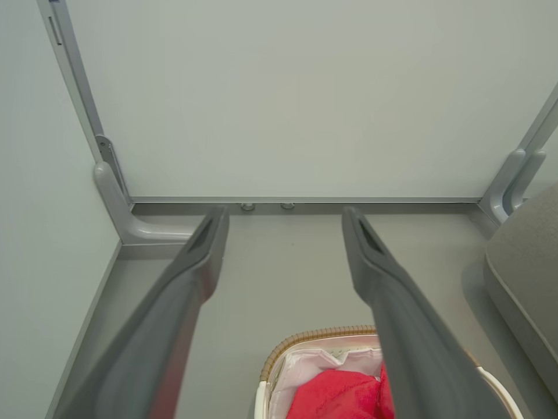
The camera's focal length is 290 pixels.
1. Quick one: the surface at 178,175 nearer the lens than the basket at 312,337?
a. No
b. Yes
a. No
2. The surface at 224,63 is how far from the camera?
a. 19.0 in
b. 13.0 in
a. 19.0 in
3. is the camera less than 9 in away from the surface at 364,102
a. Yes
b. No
b. No
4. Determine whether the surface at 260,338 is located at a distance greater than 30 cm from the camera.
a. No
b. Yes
b. Yes
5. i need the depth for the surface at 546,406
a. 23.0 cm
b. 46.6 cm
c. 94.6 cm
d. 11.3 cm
b. 46.6 cm
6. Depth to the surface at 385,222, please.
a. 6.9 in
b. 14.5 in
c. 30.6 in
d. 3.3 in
c. 30.6 in
